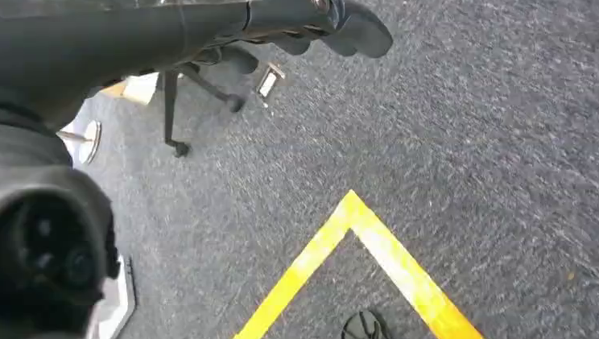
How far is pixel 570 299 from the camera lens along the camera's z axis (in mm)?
414

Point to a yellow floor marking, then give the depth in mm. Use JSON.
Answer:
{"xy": [394, 266], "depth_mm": 565}

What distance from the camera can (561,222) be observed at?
430 millimetres

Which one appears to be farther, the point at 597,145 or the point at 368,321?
the point at 368,321

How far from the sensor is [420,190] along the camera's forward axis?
555 millimetres

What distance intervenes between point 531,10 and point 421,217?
33.7 centimetres

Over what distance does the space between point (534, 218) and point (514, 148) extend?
0.316ft

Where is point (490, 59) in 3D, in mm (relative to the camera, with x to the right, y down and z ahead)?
(284, -164, 514)

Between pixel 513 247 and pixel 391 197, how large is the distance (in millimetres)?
189

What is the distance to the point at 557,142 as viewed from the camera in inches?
17.50

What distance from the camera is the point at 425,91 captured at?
57.5 centimetres

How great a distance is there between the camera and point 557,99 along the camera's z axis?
17.77 inches

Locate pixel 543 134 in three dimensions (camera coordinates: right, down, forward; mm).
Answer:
(322, -46, 455)

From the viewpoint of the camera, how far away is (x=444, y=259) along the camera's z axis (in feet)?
1.691

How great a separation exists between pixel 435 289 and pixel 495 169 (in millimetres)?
194

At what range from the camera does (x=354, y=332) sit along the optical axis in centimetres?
58.9
